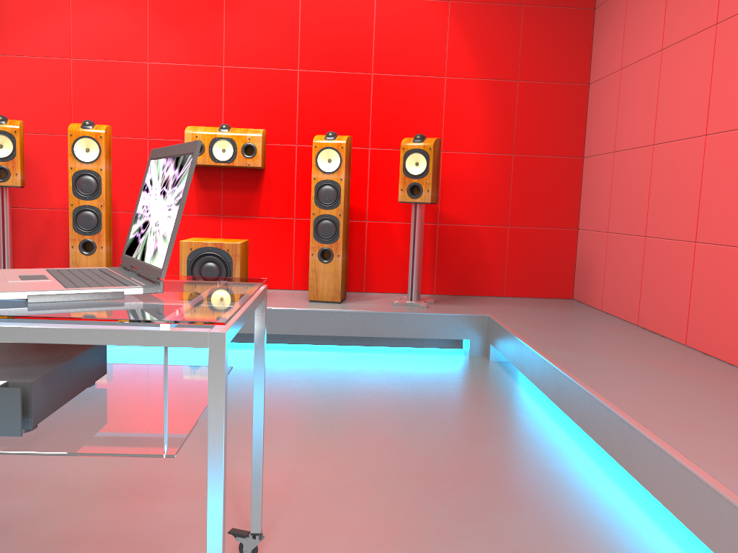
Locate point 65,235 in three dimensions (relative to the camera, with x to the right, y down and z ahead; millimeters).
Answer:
(-2072, -283, 4360)

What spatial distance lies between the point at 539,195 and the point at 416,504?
10.1ft

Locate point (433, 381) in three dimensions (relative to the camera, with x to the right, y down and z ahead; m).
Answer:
(0.32, 0.53, 3.21)

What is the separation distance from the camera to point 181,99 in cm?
429

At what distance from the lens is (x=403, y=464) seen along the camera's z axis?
2.17m

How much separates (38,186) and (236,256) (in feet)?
5.23

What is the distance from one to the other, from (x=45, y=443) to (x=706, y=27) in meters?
3.23

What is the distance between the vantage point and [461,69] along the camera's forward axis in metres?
4.35

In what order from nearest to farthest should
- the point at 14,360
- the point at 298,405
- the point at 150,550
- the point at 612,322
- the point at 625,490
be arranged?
1. the point at 14,360
2. the point at 150,550
3. the point at 625,490
4. the point at 298,405
5. the point at 612,322

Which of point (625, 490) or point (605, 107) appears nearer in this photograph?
point (625, 490)

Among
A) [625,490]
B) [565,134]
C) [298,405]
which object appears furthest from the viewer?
[565,134]

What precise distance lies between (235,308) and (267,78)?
11.7ft

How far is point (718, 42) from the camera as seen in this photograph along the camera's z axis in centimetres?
290

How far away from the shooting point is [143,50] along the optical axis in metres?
4.25

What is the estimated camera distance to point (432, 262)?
4.50 metres

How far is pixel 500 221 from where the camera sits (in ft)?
14.7

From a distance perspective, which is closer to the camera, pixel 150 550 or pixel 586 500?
pixel 150 550

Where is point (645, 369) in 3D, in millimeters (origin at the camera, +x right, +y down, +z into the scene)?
(1122, 376, 2595)

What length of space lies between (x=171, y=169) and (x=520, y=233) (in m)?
3.55

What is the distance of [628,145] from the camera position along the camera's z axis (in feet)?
12.4

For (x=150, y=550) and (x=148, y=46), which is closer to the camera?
(x=150, y=550)

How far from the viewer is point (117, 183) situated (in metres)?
4.34

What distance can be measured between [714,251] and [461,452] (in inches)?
60.9
